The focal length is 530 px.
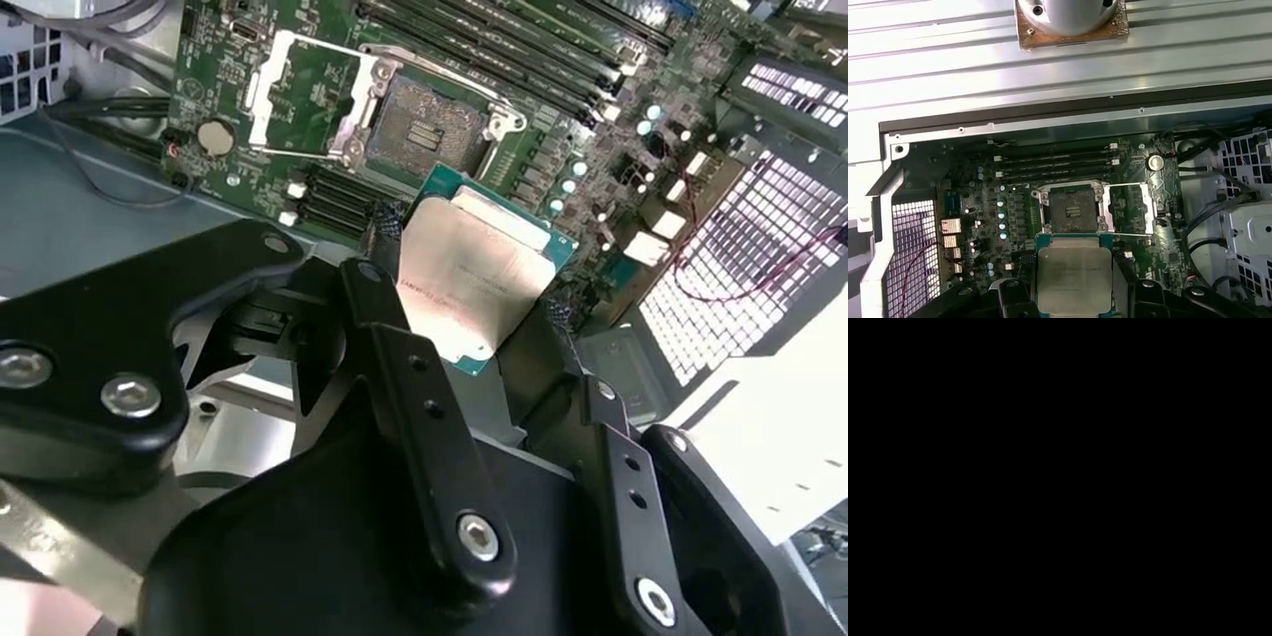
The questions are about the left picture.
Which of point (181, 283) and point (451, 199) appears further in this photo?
point (451, 199)

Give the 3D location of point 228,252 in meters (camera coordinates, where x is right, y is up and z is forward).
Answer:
(-0.034, 0.011, 0.094)

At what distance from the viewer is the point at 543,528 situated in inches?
3.04

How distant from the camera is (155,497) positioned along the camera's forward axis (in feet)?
0.206

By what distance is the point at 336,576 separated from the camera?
0.057 metres

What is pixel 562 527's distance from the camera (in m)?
0.079

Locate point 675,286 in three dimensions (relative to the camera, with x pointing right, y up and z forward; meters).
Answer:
(0.148, 0.017, 0.304)

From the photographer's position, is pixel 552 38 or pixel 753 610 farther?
pixel 552 38

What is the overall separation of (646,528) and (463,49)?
0.880 feet

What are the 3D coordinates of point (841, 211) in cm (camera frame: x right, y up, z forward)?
(17.7, 4.4, 21.9)

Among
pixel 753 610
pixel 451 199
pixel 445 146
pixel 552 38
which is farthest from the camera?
pixel 445 146

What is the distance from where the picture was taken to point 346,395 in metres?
0.091

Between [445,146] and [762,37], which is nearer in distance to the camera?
[762,37]

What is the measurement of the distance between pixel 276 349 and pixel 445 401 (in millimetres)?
41

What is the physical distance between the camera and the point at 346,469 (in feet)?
0.228

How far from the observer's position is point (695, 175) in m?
0.305

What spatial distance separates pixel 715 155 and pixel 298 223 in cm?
25.5

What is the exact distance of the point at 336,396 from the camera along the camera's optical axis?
95 mm

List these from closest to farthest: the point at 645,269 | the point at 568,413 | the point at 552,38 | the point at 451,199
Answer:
the point at 568,413, the point at 451,199, the point at 552,38, the point at 645,269

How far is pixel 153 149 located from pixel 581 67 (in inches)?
10.36

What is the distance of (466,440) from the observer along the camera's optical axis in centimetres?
7.5

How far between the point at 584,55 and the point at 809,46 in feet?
0.335
